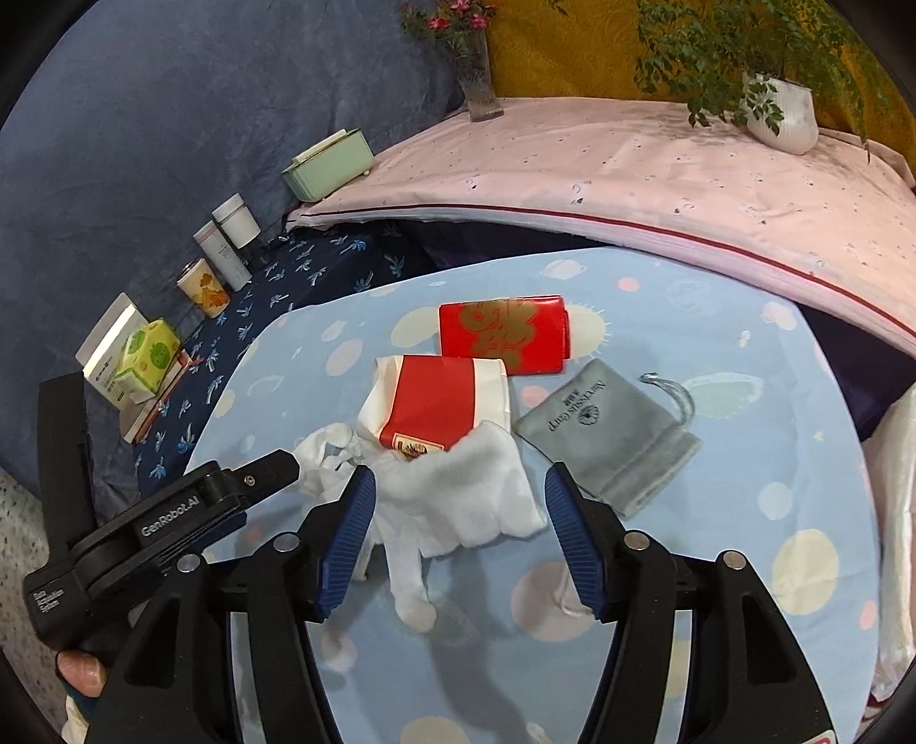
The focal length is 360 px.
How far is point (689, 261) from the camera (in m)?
0.259
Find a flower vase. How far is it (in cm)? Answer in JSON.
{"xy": [478, 80], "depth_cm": 68.9}
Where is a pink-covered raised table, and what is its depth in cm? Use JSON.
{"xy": [630, 166], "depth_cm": 34.2}
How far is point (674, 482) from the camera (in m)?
0.169
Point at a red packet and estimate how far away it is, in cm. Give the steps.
Pixel: (504, 335)
Opposite edges: (439, 341), (570, 333)
Apparent size = √((570 - 439)² + (341 - 333)²) = 131 px
Actual size ≈ 9.4 cm
Distance from the camera = focal length · actual size / apparent size = 360 · 9.4 / 131 = 25.8 cm
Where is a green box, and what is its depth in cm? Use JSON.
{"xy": [327, 163], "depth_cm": 61.3}
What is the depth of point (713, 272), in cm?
24.8
